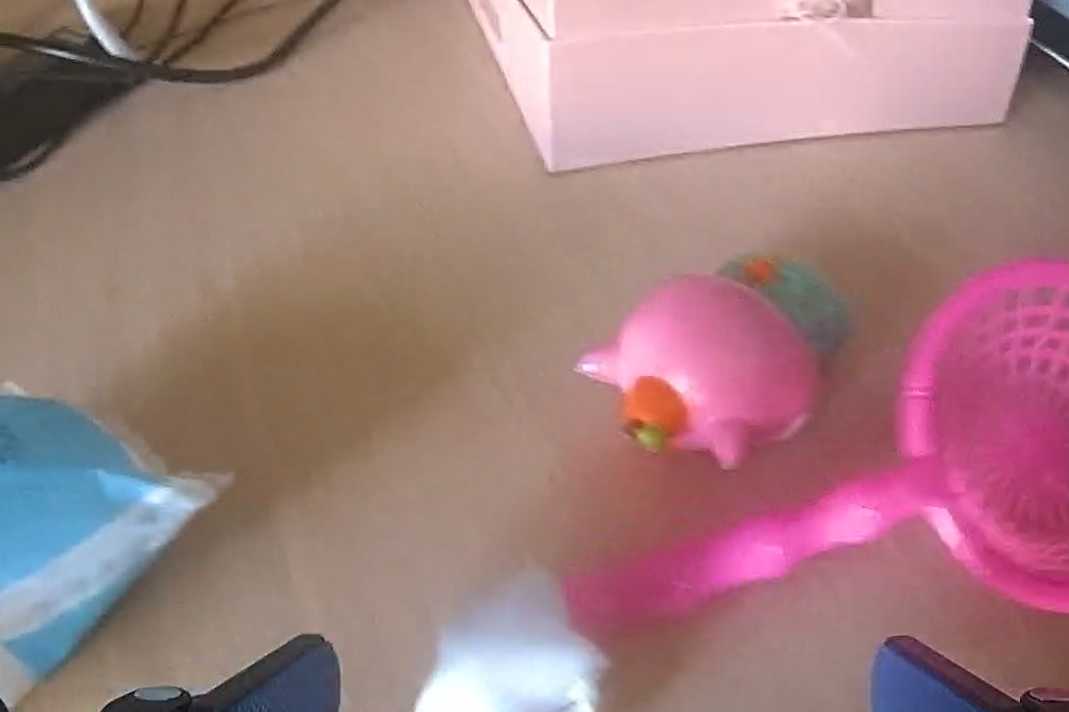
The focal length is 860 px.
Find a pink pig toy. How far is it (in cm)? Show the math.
Pixel: (716, 365)
Edges: (660, 286), (795, 431)
Apparent span = √((795 − 660)² + (431 − 286)²) = 198 px
Physical span ≈ 4.6 cm
Depth = focal length × physical span ÷ apparent span = 860 × 4.6 ÷ 198 = 20.0 cm
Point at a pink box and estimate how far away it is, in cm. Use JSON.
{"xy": [907, 29], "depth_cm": 27.0}
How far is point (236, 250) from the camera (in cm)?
25.7
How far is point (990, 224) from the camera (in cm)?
27.2
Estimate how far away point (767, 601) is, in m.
0.183
